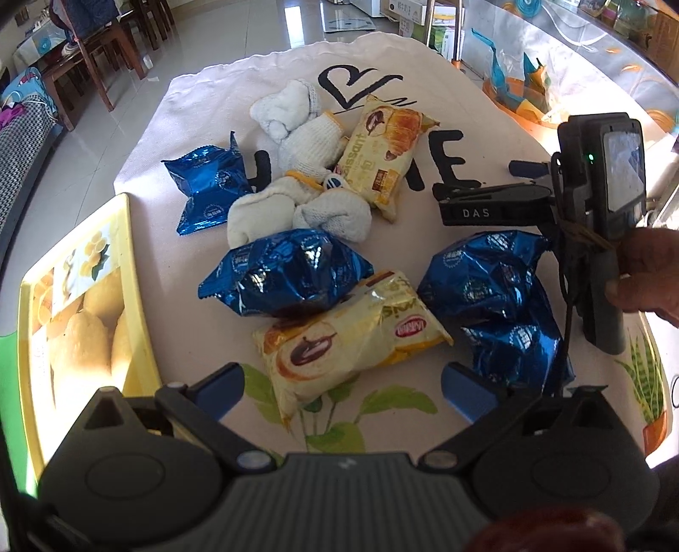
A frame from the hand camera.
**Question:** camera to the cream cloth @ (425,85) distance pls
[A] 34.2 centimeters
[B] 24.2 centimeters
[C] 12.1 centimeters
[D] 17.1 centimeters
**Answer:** A

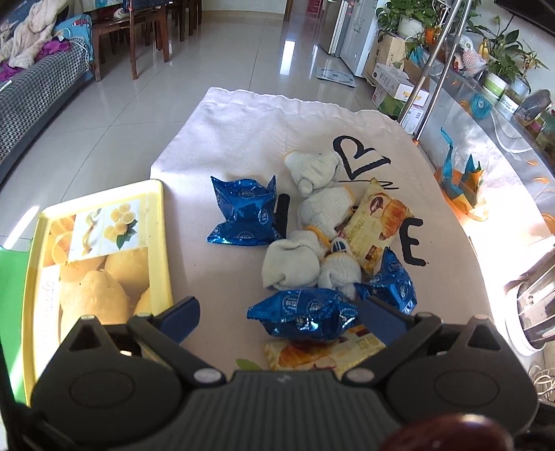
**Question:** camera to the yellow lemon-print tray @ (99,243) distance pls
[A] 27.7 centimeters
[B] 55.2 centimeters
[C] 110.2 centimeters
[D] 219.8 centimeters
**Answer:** A

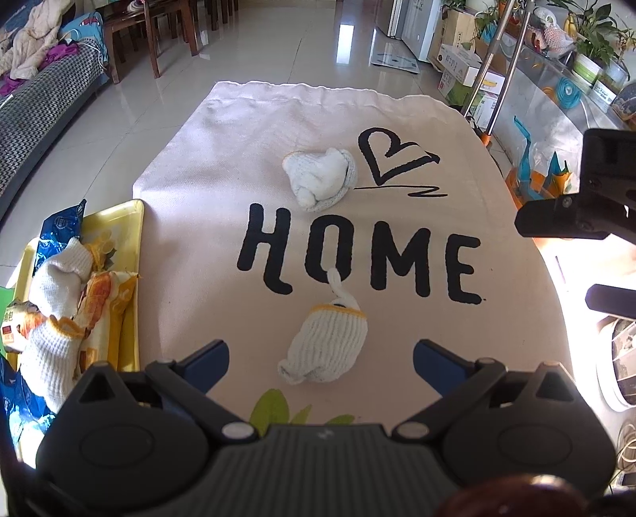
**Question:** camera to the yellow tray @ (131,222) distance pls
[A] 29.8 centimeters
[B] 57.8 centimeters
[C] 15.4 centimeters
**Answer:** A

